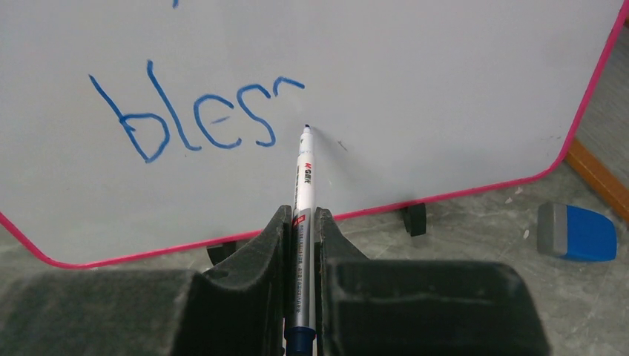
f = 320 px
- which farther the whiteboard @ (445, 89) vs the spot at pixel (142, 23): The whiteboard @ (445, 89)
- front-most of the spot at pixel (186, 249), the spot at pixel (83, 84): The spot at pixel (83, 84)
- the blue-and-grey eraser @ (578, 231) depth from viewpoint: 261 mm
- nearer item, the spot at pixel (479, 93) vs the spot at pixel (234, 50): The spot at pixel (234, 50)
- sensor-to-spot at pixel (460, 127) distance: 217 mm
